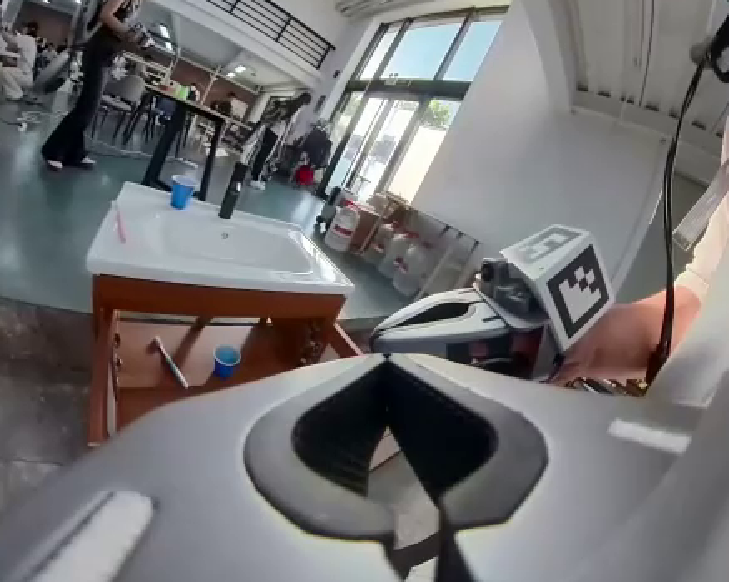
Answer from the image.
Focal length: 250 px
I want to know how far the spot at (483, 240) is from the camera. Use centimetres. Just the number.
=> 231.6
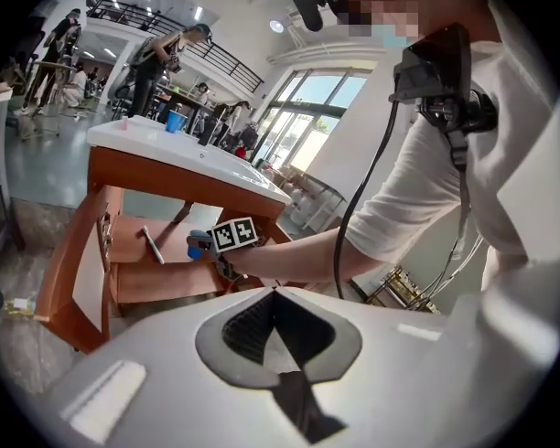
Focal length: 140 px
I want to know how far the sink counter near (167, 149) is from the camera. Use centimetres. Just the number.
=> 20.1
